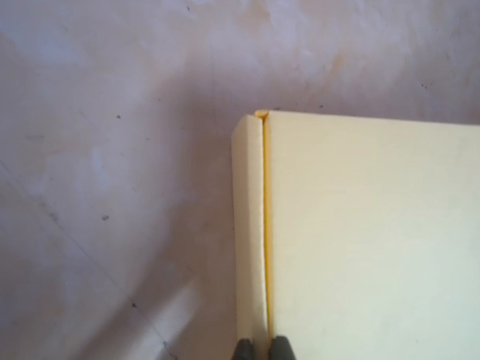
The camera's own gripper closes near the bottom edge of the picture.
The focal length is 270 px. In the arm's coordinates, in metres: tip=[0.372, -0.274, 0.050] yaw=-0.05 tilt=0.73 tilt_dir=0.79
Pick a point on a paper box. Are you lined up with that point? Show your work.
Paper box: pixel (391, 255)
Going straight down, the gripper lands at: (220, 317)
Error right in the picture ~ 0.060 m
Error up in the picture ~ 0.029 m
Picture right, in the arm's axes = (cos(yaw), sin(yaw)) = (cos(-0.05), sin(-0.05)) = (0.999, -0.050)
Picture up, in the arm's axes = (-sin(yaw), cos(yaw)) = (0.050, 0.999)
Move = error right * picture right + error up * picture up = 0.060 * (0.999, -0.050) + 0.029 * (0.050, 0.999) = (0.061, 0.026) m
New position = tip + move = (0.372, -0.274) + (0.061, 0.026) = (0.433, -0.248) m
Length of the move = sqrt(0.061**2 + 0.026**2) = 0.066 m
Lined up (within 0.02 m)? 0.066 >= 0.02, so no
